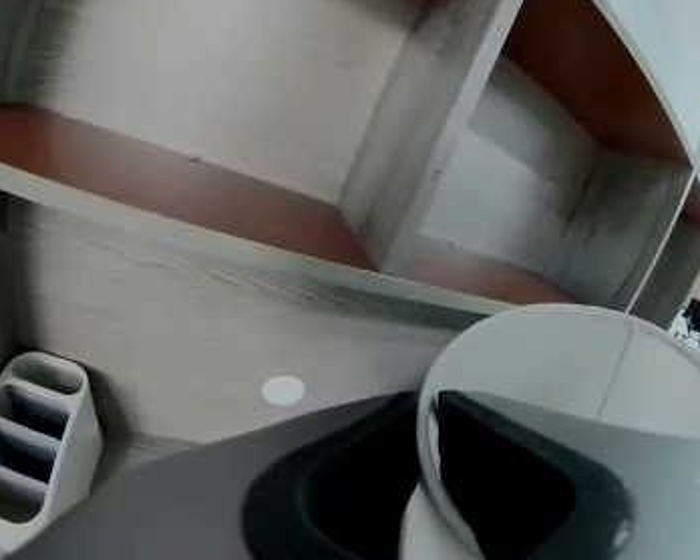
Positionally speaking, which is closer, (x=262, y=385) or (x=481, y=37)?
(x=481, y=37)

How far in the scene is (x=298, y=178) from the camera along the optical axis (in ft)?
0.837

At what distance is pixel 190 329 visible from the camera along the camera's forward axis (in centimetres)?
30.1

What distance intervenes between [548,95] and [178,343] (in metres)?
0.479

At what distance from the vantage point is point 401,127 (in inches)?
7.00

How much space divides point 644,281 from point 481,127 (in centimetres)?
26.3

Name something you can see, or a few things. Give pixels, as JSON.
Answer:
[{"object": "white desk organiser", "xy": [21, 432]}]

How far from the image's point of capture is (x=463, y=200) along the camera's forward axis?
298 millimetres

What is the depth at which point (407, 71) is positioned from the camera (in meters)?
0.192

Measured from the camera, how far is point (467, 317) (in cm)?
37.6

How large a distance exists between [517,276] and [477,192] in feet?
0.350

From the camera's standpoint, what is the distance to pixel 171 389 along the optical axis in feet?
1.090

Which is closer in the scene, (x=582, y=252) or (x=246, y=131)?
(x=246, y=131)

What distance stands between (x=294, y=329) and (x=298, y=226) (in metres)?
0.169

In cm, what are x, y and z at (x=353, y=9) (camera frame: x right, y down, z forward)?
(-0.8, -21.6, 19.2)

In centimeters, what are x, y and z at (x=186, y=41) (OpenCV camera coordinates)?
(-13.4, -17.3, 18.5)

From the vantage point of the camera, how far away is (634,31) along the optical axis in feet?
0.717

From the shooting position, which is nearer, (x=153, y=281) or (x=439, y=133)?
(x=439, y=133)
